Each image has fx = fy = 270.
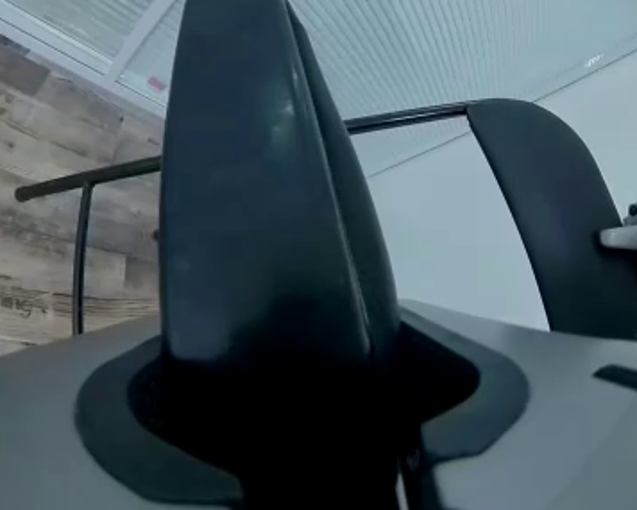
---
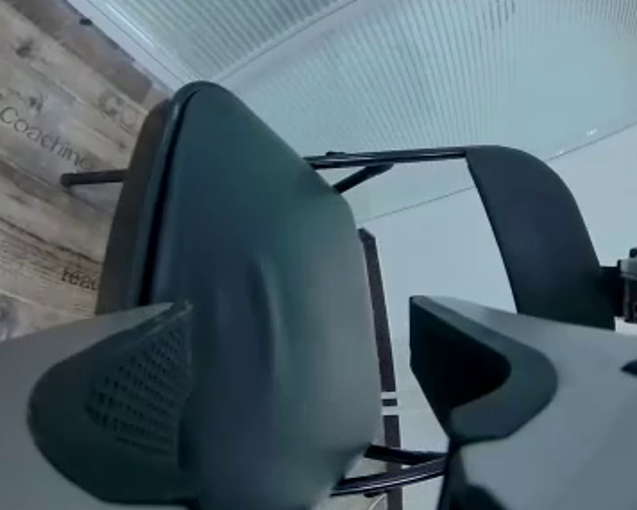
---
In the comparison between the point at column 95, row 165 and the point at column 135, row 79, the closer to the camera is the point at column 95, row 165.
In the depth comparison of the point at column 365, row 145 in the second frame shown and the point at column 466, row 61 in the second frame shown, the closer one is the point at column 466, row 61 in the second frame shown.
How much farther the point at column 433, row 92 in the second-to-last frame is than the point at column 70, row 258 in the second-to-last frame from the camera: 330 mm.
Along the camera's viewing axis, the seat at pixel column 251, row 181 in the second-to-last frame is 78 mm out.
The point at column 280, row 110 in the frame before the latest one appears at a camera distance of 82 mm.
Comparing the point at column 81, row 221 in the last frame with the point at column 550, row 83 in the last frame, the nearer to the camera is the point at column 81, row 221 in the last frame.
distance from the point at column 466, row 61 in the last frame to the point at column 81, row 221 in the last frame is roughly 1046 mm
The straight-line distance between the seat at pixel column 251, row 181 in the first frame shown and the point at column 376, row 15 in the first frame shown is 684 mm.
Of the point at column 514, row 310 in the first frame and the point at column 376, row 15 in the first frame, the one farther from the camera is the point at column 514, row 310 in the first frame.
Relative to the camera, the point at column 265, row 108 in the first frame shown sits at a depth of 82 mm.
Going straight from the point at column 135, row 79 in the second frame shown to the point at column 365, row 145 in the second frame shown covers 800 mm.
